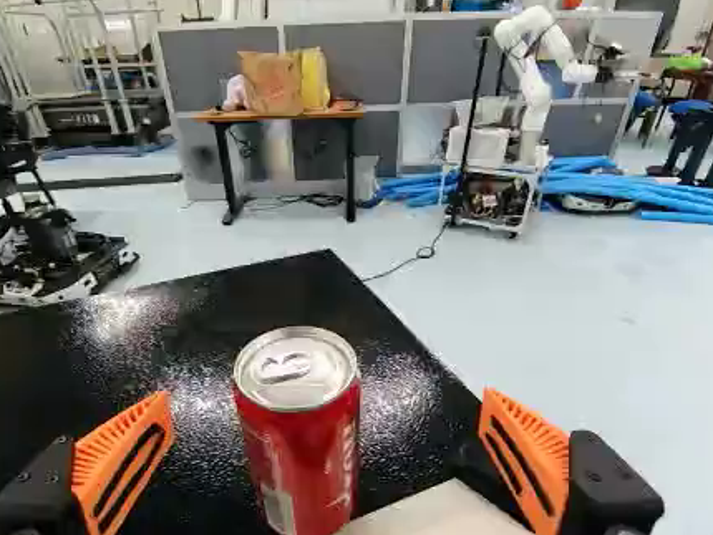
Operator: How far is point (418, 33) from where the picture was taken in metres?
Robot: 2.75 meters.
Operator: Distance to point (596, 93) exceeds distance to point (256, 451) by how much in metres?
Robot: 3.07 meters.
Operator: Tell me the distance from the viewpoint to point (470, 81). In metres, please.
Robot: 2.92 meters.
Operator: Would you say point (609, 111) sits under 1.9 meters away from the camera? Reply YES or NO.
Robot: NO.
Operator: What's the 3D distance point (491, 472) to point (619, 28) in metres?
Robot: 3.93 meters.
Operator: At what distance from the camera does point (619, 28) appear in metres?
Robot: 3.20 meters.
